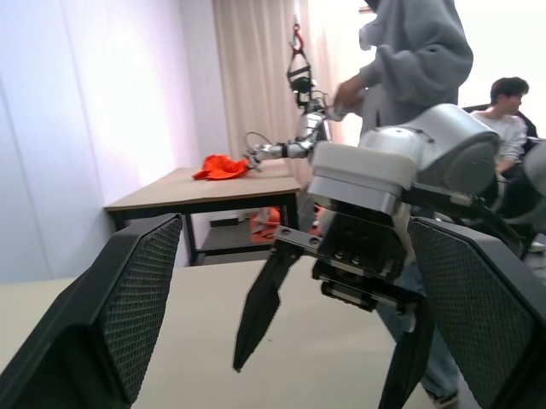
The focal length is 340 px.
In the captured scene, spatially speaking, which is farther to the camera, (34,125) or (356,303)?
(34,125)

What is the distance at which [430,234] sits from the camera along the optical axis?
0.092 metres

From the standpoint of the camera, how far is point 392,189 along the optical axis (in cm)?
14.8

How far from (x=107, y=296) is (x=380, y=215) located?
0.126 meters

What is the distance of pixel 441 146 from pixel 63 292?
235 mm

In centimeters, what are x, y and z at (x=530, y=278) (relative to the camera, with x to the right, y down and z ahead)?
(5.1, 1.4, 6.4)

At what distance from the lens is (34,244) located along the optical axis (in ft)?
3.021

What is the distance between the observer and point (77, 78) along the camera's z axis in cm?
116.1

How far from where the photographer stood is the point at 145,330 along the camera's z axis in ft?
0.246

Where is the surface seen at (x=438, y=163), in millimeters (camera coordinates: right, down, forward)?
(114, -31, 227)

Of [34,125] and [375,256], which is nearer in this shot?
[375,256]

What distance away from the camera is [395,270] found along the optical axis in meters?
0.180

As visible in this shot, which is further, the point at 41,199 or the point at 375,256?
the point at 41,199

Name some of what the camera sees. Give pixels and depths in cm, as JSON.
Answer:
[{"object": "person", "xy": [418, 51], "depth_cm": 89.2}]

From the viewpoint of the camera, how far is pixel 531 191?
286 mm

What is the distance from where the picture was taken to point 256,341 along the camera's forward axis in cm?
20.7

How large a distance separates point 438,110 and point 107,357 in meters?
0.253

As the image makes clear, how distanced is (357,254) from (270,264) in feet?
0.179
